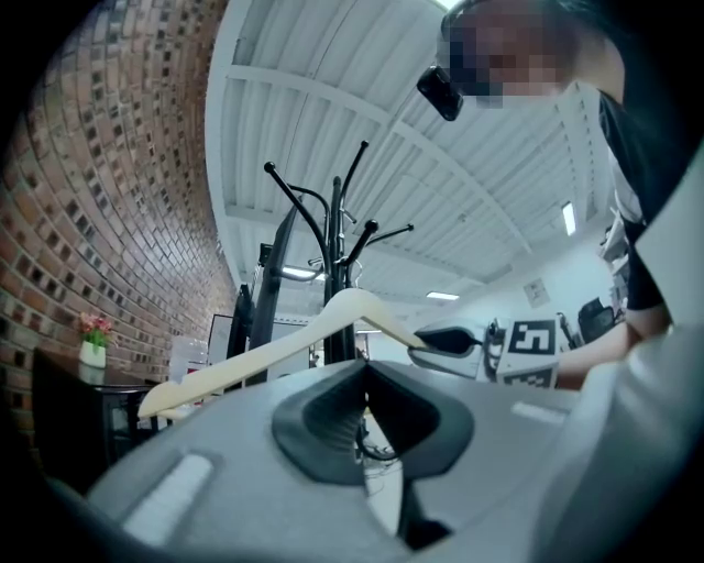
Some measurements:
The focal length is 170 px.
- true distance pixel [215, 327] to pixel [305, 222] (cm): 157
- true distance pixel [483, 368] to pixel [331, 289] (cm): 25
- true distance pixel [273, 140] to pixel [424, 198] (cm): 168
